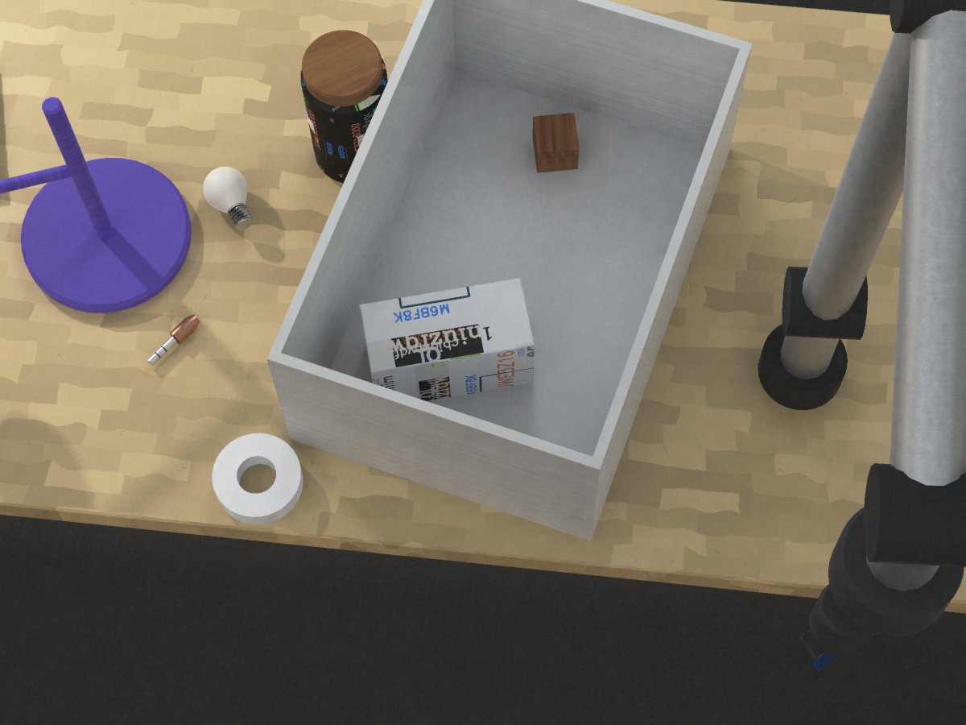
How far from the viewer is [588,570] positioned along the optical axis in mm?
1579

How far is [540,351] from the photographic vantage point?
5.355ft

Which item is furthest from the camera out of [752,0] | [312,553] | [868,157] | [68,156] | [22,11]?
[752,0]

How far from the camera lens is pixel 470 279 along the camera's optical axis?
1.66 metres

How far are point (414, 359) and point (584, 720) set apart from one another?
38.73 inches

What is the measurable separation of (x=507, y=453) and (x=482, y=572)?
1.05 metres

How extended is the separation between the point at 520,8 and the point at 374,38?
195mm

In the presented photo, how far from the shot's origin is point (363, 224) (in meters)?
1.58

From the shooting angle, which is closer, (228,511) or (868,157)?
(868,157)

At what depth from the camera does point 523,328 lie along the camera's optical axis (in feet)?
5.10

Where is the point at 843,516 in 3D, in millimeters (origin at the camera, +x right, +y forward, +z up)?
(290, 1576, -124)

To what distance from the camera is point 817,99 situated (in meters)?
1.73

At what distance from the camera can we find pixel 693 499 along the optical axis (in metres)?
1.58

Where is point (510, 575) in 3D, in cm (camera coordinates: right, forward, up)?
(3.5, 247.9, -26.9)

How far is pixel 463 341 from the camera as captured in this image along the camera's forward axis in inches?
61.05

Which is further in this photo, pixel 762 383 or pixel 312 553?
pixel 312 553

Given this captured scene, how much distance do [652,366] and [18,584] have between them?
3.814 ft
